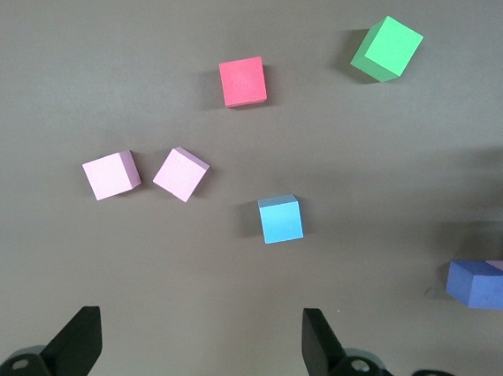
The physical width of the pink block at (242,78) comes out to 2.4 inches.
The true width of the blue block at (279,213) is 2.3 inches.
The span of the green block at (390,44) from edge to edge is 2.8 inches.
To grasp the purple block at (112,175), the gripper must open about 2.9 inches.
